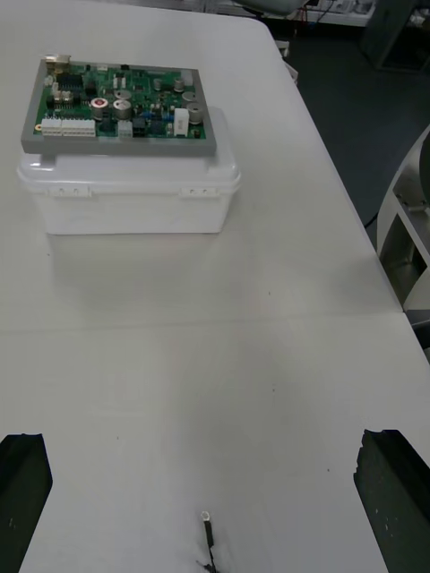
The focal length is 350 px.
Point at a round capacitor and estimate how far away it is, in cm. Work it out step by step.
Position in the image: (120, 108)
Opposite edges: (122, 99), (122, 119)
Size in the image = 119 − 99 = 20 px
True size ≈ 2.1 cm
Depth = focal length × true size ÷ size in the image = 350 × 2.1 ÷ 20 = 36.8 cm
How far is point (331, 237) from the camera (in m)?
0.545
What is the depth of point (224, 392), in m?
0.387
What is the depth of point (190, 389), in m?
0.384
